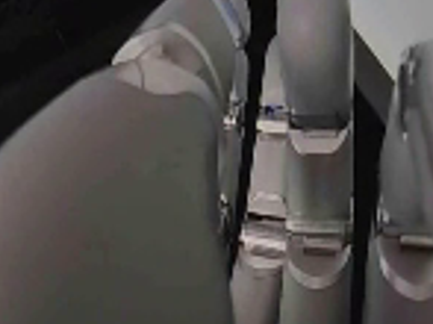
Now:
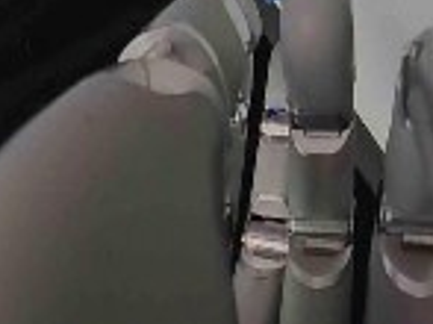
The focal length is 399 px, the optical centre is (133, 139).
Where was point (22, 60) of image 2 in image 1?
[53, 49]
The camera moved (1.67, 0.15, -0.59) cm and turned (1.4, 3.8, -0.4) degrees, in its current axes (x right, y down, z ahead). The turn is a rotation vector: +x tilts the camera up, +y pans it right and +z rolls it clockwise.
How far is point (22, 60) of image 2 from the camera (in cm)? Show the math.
Match in image 1: (53, 49)
Lens distortion: too large to triangulate
Depth by eye ≈ 103.8 cm
